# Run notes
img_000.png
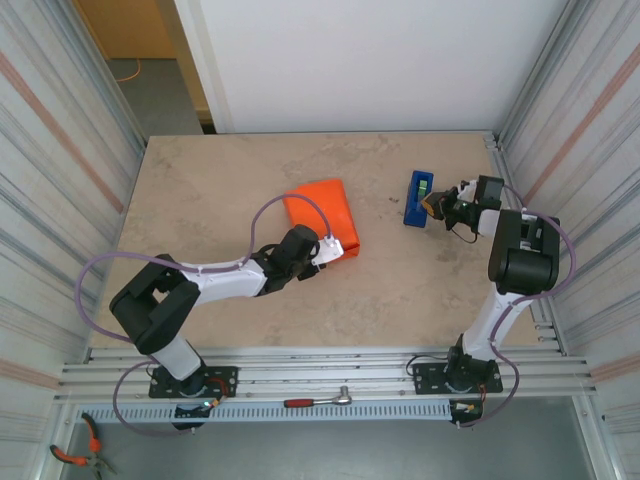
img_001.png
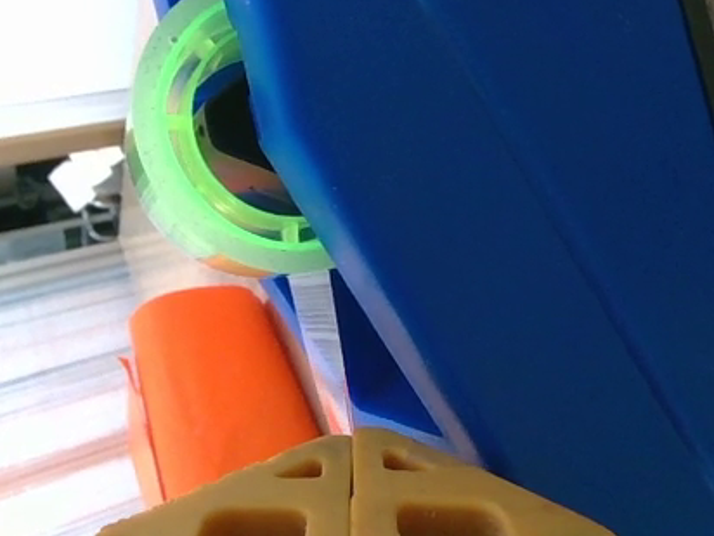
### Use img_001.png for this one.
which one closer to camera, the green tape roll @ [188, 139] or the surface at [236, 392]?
Looks like the green tape roll @ [188, 139].

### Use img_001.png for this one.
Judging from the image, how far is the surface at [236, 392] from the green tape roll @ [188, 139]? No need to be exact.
Close to 23 centimetres.

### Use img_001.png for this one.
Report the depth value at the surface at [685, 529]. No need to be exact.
9 centimetres from the camera.

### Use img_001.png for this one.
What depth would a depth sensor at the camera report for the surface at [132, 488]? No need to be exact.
It's 90 centimetres away.

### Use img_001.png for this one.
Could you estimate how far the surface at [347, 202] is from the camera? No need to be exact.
The depth is 8 centimetres.

